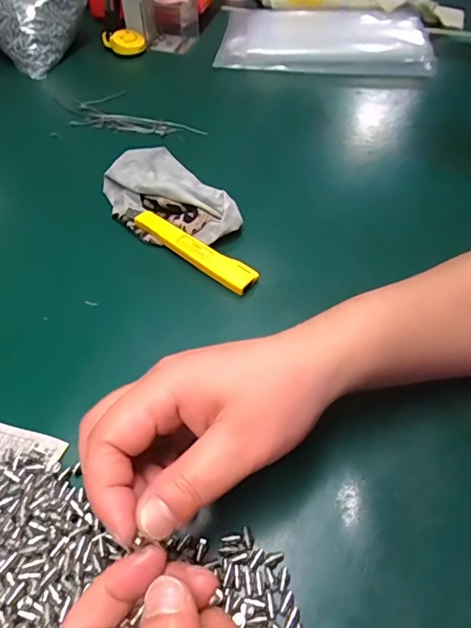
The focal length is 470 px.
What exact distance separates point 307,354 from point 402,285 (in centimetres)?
8.1

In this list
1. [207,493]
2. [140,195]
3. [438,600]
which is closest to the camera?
[207,493]

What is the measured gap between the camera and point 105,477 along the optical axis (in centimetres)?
18.8

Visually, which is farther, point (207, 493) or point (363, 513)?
point (363, 513)

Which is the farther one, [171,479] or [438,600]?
[438,600]

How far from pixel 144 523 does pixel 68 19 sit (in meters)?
0.614

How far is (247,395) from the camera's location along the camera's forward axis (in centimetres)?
20.1

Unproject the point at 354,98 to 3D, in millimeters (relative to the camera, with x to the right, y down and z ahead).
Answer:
(134, -243, 519)

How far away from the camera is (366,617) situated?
0.705ft

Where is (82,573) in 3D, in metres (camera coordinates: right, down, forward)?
(-0.071, 0.120, 0.219)

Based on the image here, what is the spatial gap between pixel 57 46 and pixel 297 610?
2.079ft

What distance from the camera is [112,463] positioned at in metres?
0.191

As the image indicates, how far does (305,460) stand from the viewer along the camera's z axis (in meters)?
0.261

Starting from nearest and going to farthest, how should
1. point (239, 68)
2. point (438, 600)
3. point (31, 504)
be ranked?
1. point (438, 600)
2. point (31, 504)
3. point (239, 68)

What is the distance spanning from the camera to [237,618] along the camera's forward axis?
21.2cm

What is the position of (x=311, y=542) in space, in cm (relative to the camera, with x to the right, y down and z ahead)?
(3.8, 11.4, 23.4)

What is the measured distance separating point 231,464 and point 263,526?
69 mm

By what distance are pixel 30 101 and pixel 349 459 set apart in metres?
0.513

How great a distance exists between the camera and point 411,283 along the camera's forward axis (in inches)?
10.24

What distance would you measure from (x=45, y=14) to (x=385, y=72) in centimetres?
41.5

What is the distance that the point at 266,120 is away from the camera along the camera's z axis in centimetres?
55.3

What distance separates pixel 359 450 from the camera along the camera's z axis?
0.266 m

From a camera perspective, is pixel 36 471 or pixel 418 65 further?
pixel 418 65
